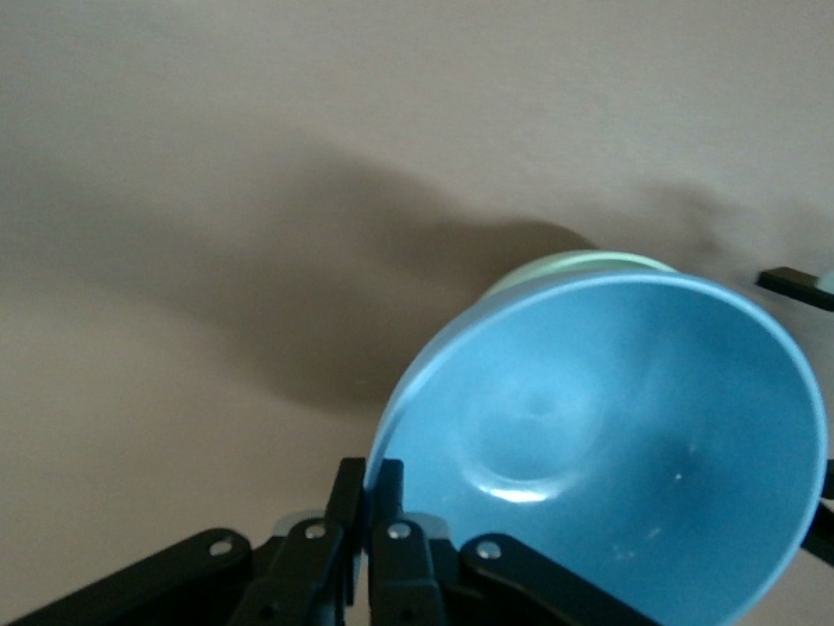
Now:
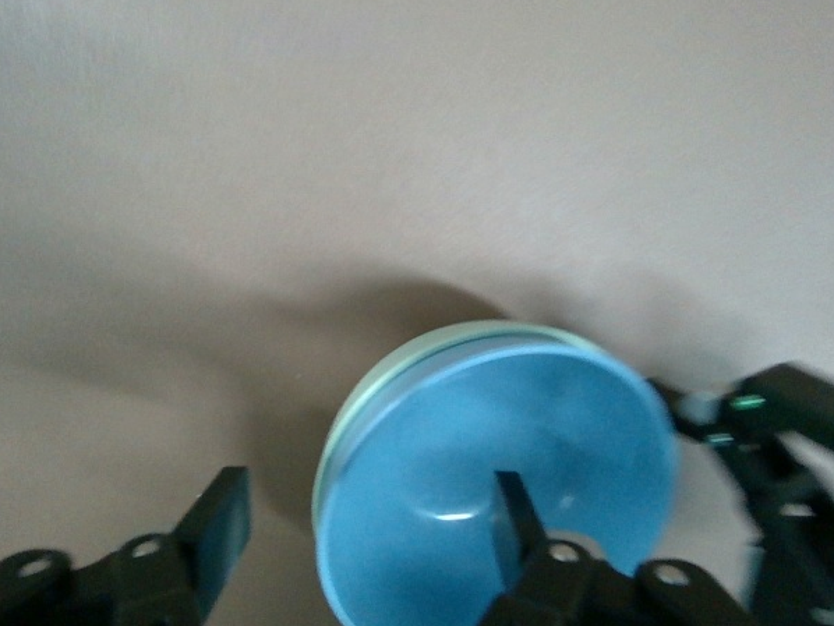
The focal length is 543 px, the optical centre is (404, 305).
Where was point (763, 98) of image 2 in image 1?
out of view
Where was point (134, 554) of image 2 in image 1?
on the gripper
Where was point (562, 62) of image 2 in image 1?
[670, 14]
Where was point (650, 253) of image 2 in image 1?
[742, 183]
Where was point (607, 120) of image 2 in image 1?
[708, 64]
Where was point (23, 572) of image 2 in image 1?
on the gripper
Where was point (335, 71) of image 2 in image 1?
[476, 34]
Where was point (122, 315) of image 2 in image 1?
[307, 237]
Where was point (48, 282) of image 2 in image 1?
[255, 211]
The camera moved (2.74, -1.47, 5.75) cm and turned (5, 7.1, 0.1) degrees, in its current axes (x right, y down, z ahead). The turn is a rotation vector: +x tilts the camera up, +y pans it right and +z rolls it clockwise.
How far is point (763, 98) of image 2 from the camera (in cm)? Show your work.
In image 1: out of view, so can't triangulate
Depth by eye ~ 24.1 cm
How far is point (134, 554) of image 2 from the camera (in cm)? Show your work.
In image 1: it moves with the camera, so can't triangulate
Depth by eye ~ 10.9 cm
